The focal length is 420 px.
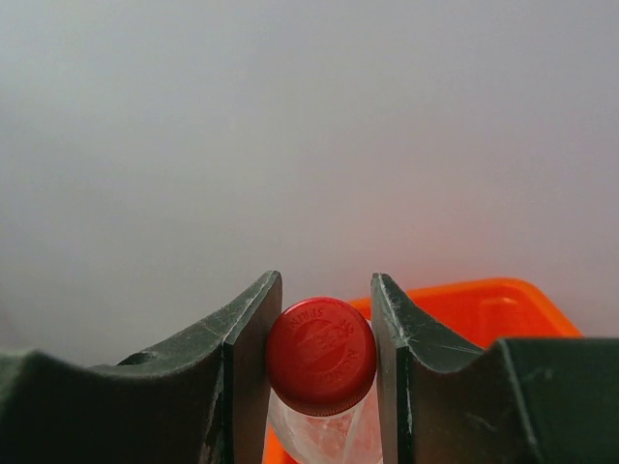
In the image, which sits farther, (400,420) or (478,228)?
(478,228)

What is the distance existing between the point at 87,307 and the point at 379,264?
0.522 m

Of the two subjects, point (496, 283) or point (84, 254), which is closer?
point (496, 283)

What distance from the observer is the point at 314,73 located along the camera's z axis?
0.514m

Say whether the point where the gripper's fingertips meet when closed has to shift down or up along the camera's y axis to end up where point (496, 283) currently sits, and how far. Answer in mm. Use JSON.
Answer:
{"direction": "down", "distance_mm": 46}

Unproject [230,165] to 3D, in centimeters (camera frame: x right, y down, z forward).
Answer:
(-10.8, -9.2, 59.1)

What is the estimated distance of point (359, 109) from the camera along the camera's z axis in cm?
51.5

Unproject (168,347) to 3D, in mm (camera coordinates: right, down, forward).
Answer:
(-28, 23, 85)

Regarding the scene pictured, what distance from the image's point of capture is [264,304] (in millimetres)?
118

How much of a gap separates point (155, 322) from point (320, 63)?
0.505 metres

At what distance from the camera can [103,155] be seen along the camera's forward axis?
2.090 ft

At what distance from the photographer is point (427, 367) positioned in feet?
0.206

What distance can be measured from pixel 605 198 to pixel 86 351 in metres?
0.874

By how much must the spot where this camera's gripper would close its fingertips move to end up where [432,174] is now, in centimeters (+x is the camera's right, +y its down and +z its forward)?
(15.0, -9.1, 37.2)

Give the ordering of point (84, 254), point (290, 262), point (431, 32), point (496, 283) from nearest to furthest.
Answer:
1. point (431, 32)
2. point (496, 283)
3. point (290, 262)
4. point (84, 254)

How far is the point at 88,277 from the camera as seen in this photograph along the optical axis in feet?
2.408

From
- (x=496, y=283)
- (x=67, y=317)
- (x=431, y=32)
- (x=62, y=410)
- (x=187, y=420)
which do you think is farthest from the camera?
(x=67, y=317)

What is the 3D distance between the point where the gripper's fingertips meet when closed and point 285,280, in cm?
49.3

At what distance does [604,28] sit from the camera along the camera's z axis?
0.414m

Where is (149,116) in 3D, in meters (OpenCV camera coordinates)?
(-0.219, -0.159, 0.595)

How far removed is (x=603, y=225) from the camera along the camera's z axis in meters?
0.487

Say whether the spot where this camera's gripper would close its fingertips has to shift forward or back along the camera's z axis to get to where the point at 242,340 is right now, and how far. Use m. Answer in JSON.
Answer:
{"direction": "back", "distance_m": 0.057}

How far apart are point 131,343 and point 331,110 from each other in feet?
1.789

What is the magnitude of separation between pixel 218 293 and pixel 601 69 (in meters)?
0.592

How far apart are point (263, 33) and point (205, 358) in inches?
20.17

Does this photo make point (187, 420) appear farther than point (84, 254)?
No

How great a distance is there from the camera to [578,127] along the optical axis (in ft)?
1.489
